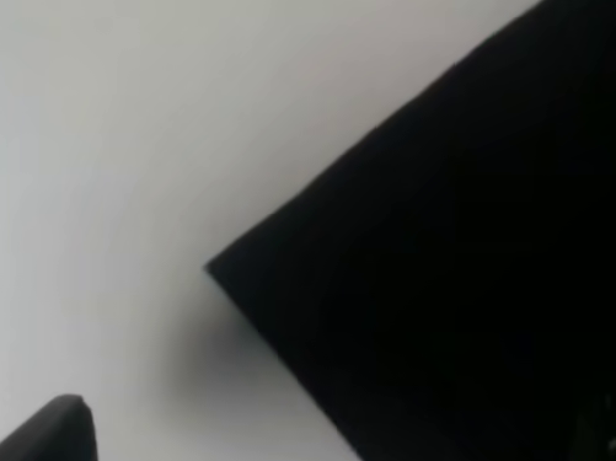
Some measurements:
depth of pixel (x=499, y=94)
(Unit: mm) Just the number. 138
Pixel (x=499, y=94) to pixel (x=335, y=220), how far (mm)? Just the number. 38
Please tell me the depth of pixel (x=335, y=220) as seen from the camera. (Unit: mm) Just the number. 143
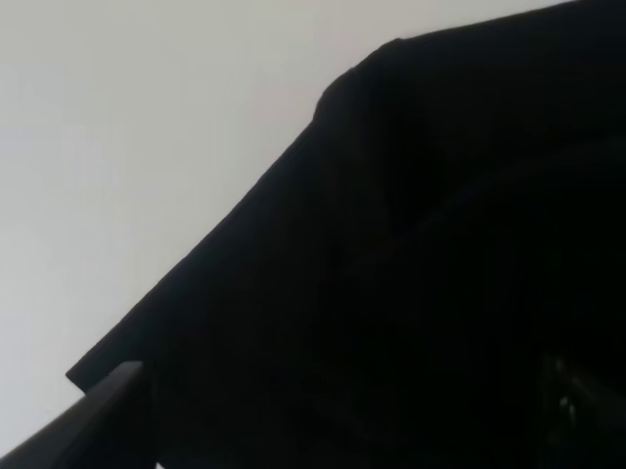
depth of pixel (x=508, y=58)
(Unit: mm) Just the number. 181
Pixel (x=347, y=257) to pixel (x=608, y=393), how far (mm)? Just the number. 91
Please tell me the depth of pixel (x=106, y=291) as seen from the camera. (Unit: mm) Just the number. 191
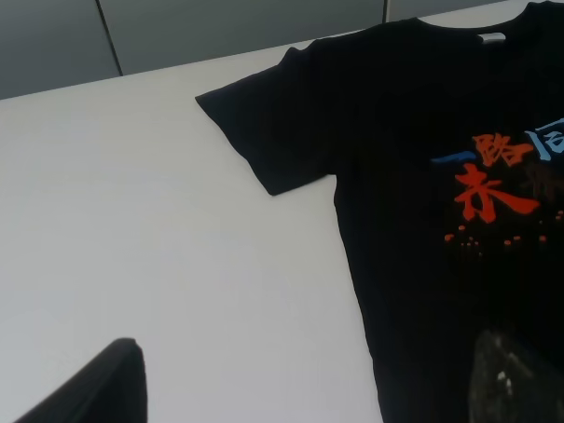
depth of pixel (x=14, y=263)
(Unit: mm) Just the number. 494
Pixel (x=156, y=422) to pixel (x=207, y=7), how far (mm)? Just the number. 561
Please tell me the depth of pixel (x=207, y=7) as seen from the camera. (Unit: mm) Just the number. 766
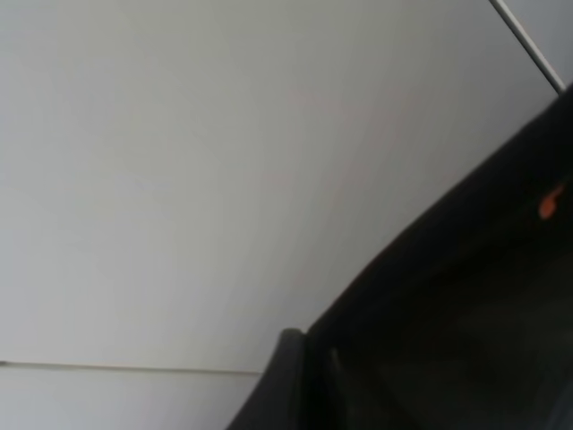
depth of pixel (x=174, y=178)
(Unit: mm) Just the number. 448
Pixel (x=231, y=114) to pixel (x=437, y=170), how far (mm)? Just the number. 184
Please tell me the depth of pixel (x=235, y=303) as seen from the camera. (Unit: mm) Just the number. 490
